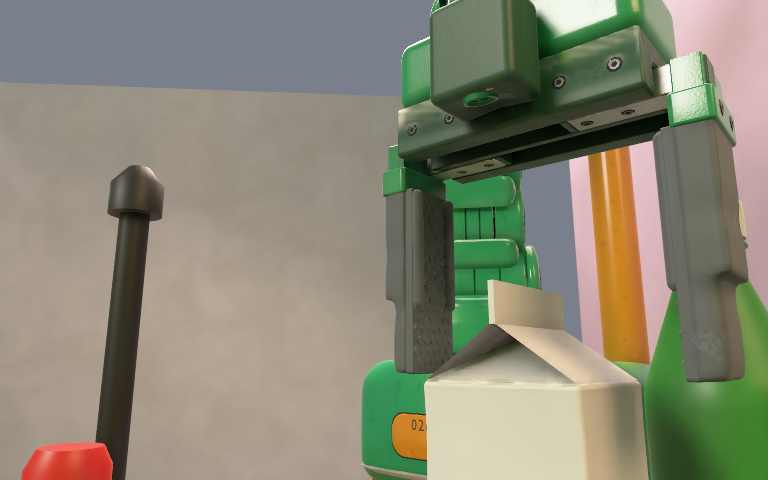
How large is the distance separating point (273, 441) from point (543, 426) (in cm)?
331.7

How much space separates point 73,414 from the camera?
10.387ft

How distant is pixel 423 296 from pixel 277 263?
328.2cm

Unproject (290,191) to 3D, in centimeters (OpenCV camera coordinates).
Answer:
(-59.1, -30.7, 353.7)

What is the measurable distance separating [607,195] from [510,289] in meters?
0.573

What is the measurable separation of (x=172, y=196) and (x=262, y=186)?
554 millimetres

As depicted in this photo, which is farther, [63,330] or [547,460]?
[63,330]

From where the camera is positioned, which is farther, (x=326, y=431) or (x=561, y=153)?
(x=326, y=431)

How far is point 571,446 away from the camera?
0.507ft

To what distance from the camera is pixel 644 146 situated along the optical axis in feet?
4.217

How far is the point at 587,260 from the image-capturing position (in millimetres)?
1576

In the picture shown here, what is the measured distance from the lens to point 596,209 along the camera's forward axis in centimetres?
71.5

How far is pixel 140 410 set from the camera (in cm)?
319.6

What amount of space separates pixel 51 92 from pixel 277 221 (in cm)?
167.1

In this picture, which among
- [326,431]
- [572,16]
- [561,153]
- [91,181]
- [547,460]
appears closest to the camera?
[547,460]

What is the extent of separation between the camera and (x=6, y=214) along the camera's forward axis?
11.080ft

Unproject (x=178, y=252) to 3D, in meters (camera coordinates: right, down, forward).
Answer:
(-1.250, 0.076, 3.404)

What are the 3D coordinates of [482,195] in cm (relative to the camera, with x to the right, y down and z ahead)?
(11.8, -5.3, 66.9)

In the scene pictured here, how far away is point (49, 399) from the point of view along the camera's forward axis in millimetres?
3174

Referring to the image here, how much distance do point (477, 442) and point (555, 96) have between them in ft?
0.372

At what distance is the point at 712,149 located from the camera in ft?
0.521

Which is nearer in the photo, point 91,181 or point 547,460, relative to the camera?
point 547,460

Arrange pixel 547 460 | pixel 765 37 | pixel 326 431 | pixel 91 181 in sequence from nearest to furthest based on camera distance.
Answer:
pixel 547 460, pixel 765 37, pixel 326 431, pixel 91 181
